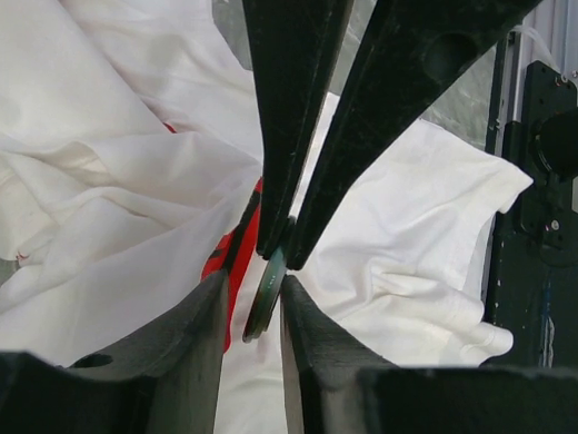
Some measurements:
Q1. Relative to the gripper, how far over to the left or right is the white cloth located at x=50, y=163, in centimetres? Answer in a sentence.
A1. The lateral shift required before the jaws line up with the white cloth located at x=50, y=163 is 11.2 cm left.

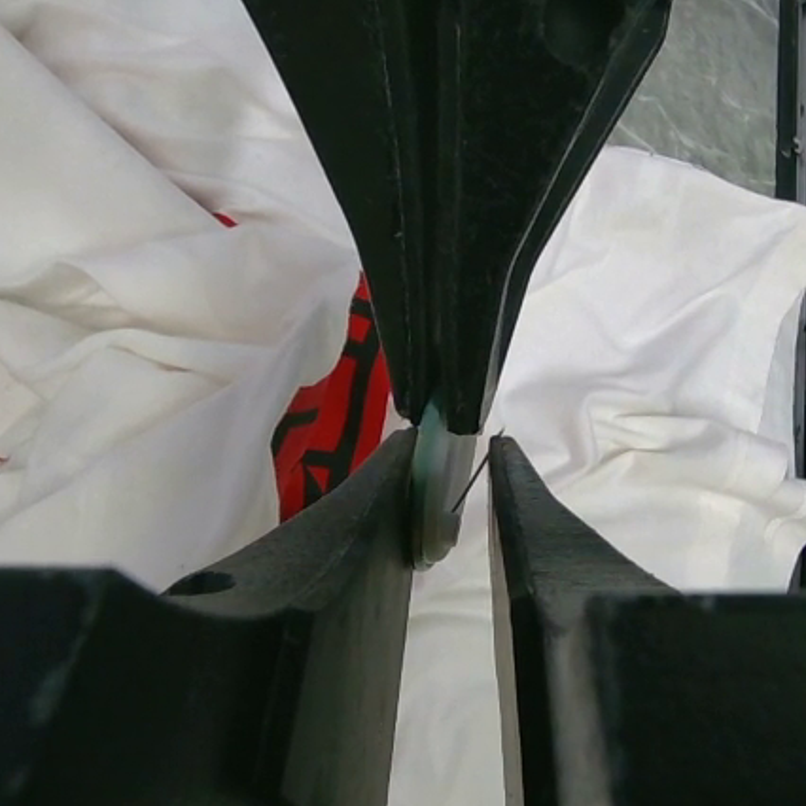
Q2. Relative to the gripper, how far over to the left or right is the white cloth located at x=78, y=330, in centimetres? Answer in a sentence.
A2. The lateral shift required before the jaws line up with the white cloth located at x=78, y=330 is 12.5 cm left.

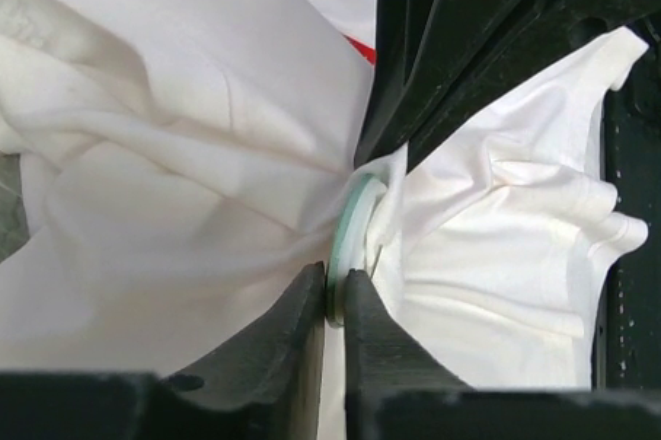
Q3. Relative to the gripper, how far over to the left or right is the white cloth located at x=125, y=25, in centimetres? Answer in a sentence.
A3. The lateral shift required before the jaws line up with the white cloth located at x=125, y=25 is 7.0 cm left.

